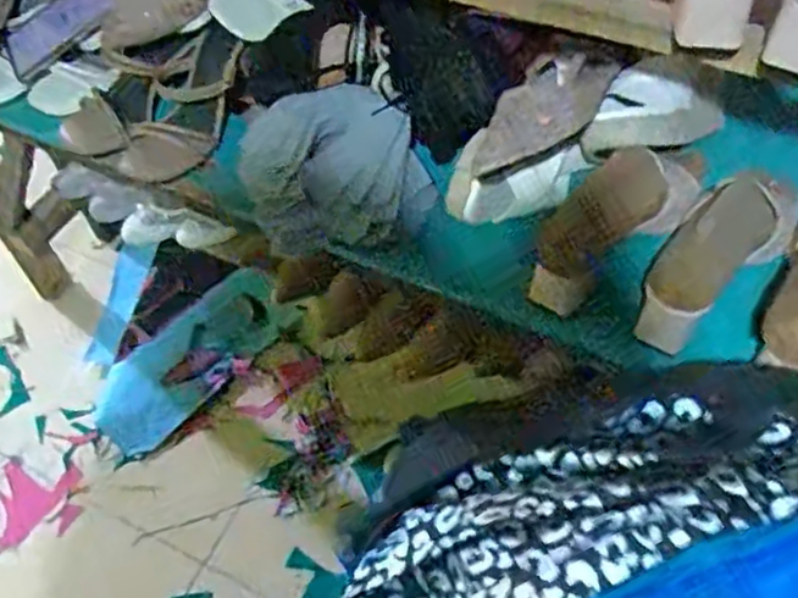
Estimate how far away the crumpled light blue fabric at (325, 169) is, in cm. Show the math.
Opposite edges: (238, 175), (430, 175)
True size ~ 19.8 cm
Size in the image = 430 - 238 = 192 px
Focal length ~ 800 px
Depth = focal length * true size / size in the image = 800 * 19.8 / 192 = 82.5 cm
